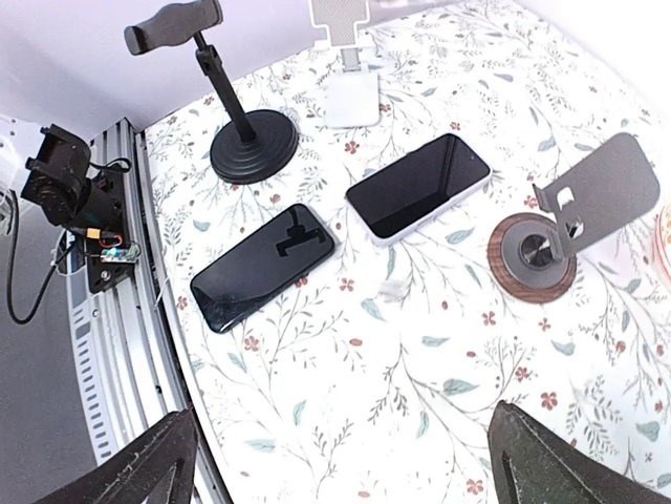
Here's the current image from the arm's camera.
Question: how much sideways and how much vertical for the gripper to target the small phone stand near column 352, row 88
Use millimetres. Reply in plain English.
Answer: The sideways and vertical offset from the gripper's axis to the small phone stand near column 352, row 88 is 22 millimetres right and 92 millimetres up.

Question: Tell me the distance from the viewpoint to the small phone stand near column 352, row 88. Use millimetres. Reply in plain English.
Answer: The depth of the small phone stand near column 352, row 88 is 435 millimetres.

